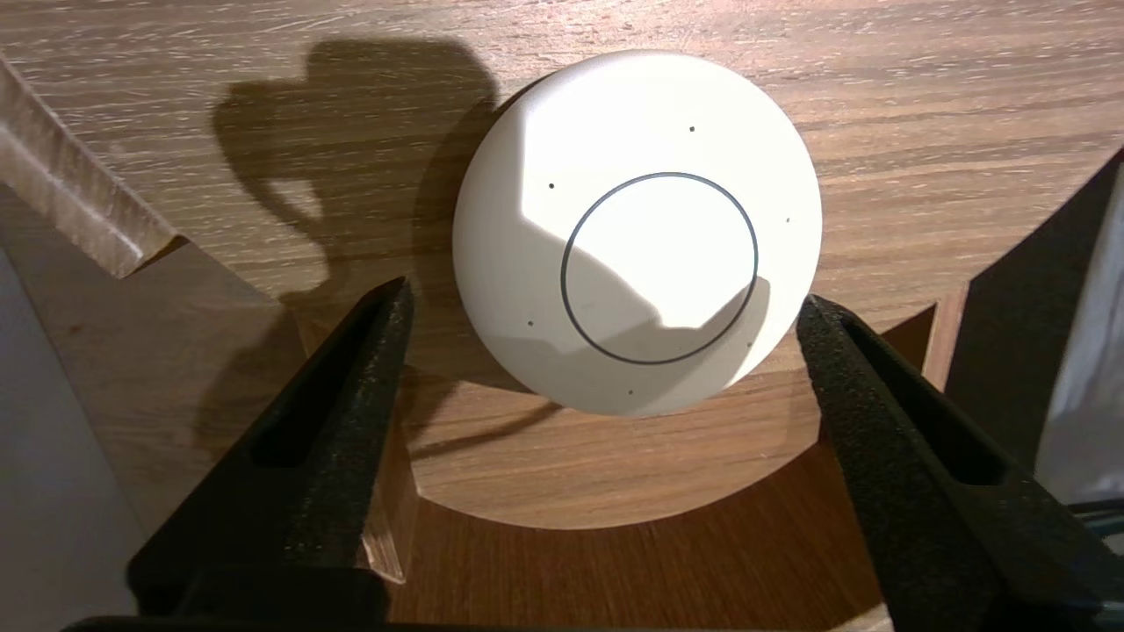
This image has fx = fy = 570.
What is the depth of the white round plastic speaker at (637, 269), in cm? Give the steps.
True size ≈ 8.3 cm
Opposite edges: (637, 52), (637, 414)
Apparent size = 414 - 52 = 362 px
Distance from the camera = focal length · true size / apparent size = 570 · 8.3 / 362 = 13.1 cm
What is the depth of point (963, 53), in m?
0.163
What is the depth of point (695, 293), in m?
0.131
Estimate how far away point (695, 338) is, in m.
0.135
